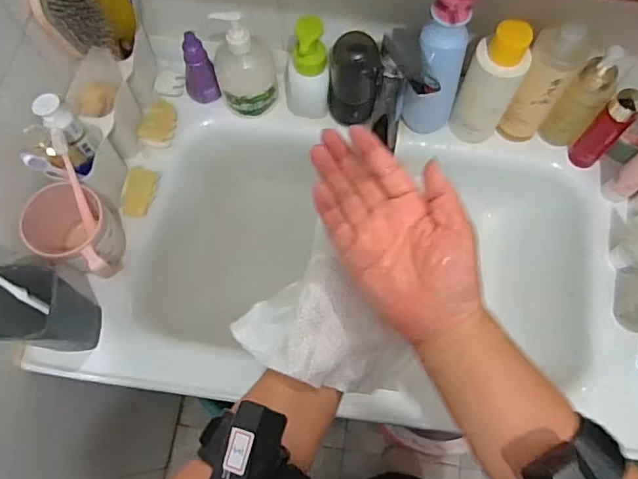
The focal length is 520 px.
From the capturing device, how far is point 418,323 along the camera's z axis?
34.7cm

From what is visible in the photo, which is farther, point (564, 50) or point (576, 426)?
point (564, 50)

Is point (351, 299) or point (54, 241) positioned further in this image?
point (54, 241)

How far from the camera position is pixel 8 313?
1.821ft

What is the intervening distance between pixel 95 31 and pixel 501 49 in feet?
1.573

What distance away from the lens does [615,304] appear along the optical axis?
0.665 m

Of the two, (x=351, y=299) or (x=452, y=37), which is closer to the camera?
(x=351, y=299)

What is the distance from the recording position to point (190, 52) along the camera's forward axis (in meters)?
0.691

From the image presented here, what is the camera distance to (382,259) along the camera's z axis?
362 mm

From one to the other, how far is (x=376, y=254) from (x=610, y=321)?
1.524ft

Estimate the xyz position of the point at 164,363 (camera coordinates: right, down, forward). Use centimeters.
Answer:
(-20.6, 16.7, 70.1)

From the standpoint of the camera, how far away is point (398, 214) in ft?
1.207

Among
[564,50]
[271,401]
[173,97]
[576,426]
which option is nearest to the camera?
[576,426]

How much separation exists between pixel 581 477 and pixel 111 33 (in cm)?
67.3

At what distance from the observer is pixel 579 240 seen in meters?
0.707

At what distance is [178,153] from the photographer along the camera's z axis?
74.9 cm

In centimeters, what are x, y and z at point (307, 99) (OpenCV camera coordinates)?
(-1.6, -20.1, 73.7)

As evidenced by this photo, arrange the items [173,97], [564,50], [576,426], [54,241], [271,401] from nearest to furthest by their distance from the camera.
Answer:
[576,426], [271,401], [564,50], [54,241], [173,97]

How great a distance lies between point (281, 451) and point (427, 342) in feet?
0.392

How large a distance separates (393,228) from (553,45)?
388mm

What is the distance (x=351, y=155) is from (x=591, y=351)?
49.1 centimetres

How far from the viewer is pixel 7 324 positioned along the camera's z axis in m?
0.557

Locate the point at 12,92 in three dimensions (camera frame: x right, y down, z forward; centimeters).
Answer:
(-33.5, -16.1, 57.3)
